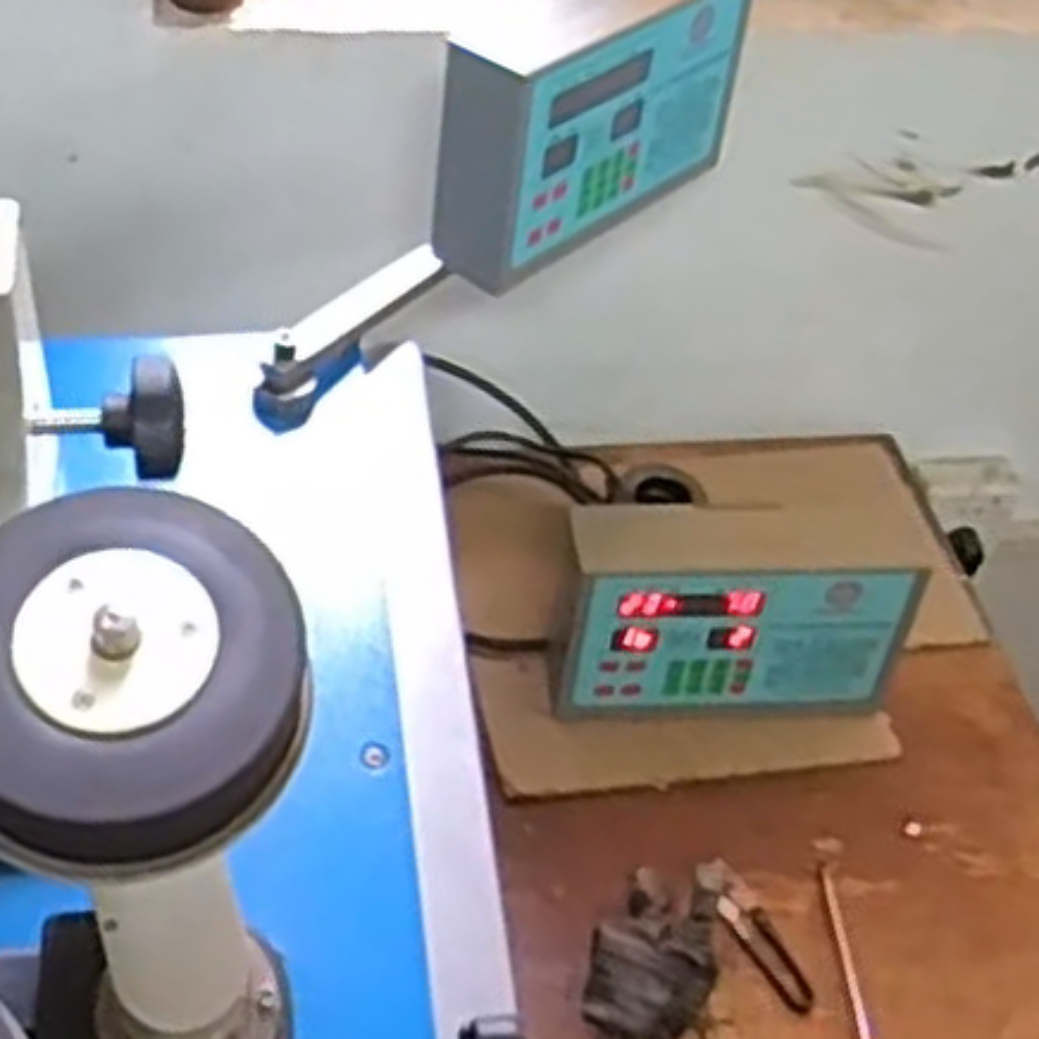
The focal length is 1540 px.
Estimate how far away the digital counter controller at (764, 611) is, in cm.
101.5
